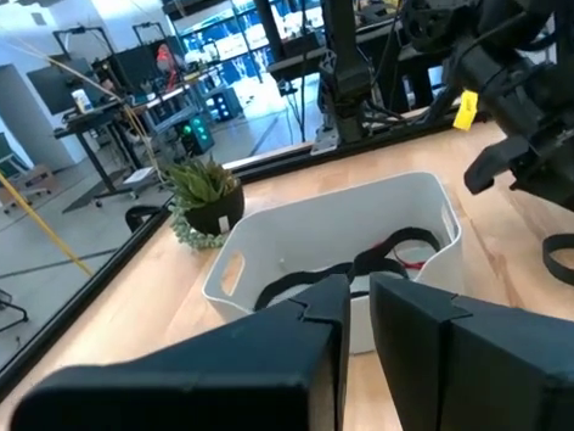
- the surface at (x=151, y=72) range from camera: 4421 mm
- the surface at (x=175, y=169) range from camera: 535 mm
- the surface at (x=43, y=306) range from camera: 2717 mm
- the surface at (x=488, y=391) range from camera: 44 mm
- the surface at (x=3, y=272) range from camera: 3633 mm
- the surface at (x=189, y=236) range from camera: 571 mm
